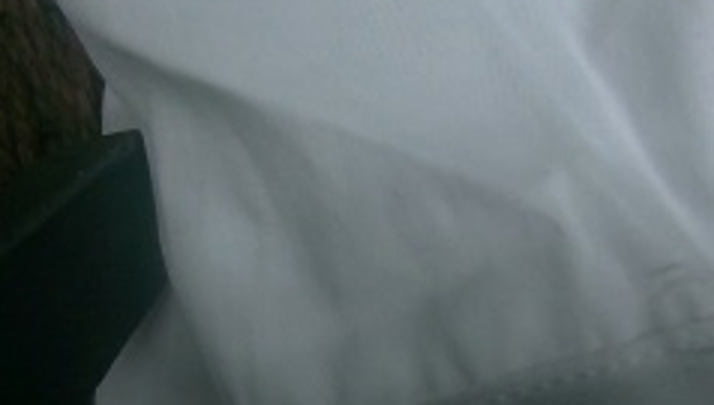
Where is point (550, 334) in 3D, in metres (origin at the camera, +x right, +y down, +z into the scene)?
(0.028, 0.019, 0.092)

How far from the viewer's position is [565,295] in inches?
3.60

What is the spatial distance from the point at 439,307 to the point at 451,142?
2.4cm

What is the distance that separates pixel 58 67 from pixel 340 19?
0.225 feet

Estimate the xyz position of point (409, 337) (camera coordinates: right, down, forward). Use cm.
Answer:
(0.8, 1.9, 9.5)

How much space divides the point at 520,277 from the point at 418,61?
3.4 cm

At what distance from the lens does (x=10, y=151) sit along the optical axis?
128mm

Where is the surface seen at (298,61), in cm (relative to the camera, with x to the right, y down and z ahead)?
(-0.8, -2.0, 9.4)

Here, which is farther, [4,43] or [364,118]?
[4,43]

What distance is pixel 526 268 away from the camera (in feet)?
0.302

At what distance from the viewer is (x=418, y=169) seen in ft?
0.303

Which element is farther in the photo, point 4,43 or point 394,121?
point 4,43

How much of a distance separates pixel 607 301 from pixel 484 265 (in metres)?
0.018

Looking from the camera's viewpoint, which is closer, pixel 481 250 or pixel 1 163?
pixel 481 250

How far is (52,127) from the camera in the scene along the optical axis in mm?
126

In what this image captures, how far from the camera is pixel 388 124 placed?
9.3cm

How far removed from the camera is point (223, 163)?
0.096 m

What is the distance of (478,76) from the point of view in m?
0.092

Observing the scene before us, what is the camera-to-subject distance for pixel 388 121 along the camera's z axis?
93mm
